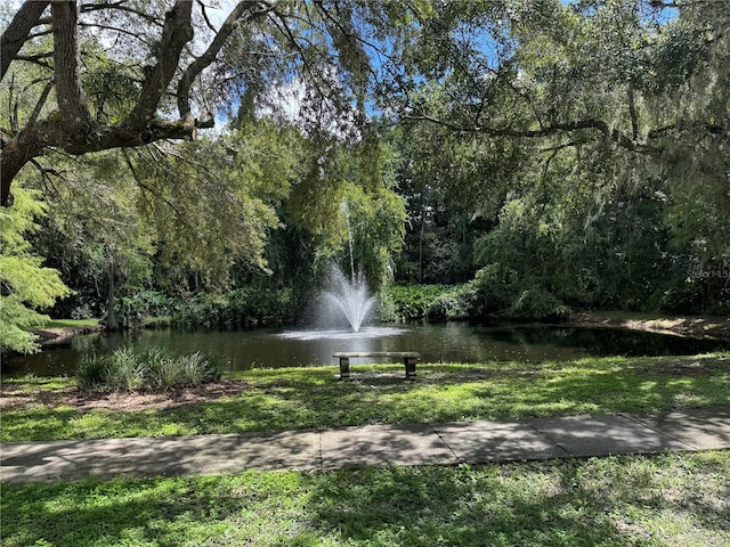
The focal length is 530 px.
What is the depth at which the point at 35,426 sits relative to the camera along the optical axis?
19.1 feet

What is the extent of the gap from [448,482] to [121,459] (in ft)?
9.28

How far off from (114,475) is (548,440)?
367cm

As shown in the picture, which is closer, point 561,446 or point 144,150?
point 561,446

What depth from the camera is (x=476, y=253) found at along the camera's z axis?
1246 inches

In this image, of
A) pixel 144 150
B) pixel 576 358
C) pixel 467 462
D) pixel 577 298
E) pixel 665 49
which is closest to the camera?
pixel 467 462

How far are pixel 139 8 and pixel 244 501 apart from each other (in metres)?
8.80

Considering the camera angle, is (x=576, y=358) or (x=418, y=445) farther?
(x=576, y=358)

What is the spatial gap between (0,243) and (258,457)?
35.8 feet

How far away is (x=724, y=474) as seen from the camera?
387 cm

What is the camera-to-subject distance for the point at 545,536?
121 inches

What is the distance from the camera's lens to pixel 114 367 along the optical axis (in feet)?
27.1

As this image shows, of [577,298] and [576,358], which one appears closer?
[576,358]

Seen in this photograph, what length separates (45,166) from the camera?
430 inches

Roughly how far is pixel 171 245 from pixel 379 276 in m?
15.8

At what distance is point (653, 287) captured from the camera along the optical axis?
26.4m

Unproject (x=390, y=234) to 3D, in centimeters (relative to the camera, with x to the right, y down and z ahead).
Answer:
(124, -190, 2544)

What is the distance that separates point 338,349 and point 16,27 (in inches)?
477

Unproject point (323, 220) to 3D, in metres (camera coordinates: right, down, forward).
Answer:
(-0.85, -1.08, 10.69)

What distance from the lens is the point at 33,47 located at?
983cm

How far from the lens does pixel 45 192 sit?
11156 millimetres

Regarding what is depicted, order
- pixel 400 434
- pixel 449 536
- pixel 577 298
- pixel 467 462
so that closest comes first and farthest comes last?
pixel 449 536, pixel 467 462, pixel 400 434, pixel 577 298

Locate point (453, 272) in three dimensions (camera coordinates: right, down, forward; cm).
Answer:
(697, -4, 4153)
